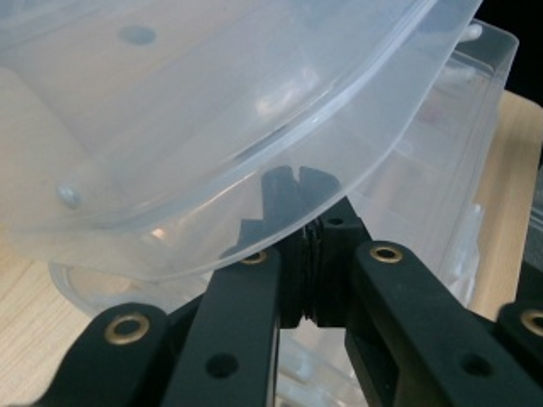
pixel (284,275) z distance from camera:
3.3in
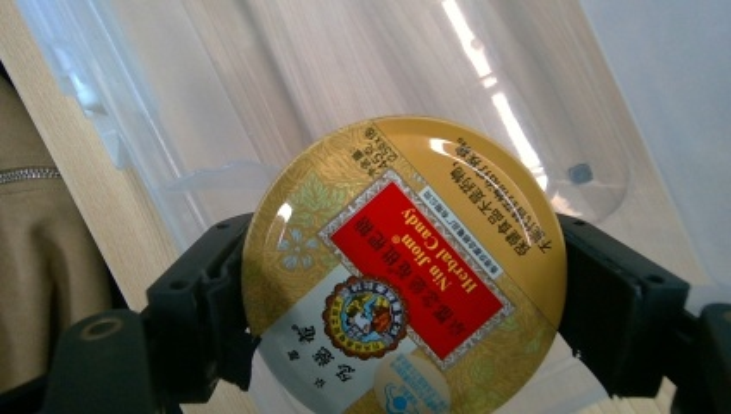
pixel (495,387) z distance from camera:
3.0in
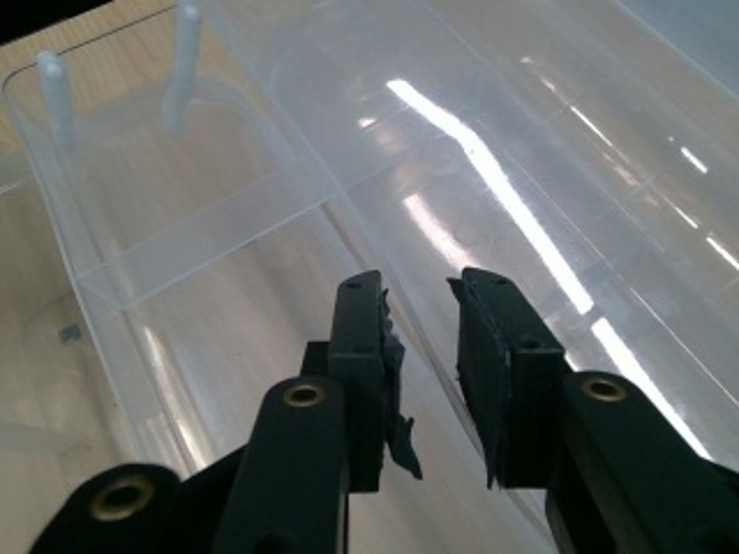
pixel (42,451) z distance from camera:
11.0in
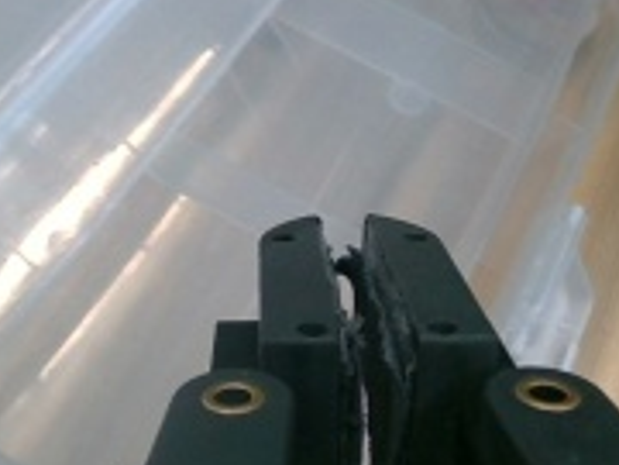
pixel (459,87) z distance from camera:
16.0in
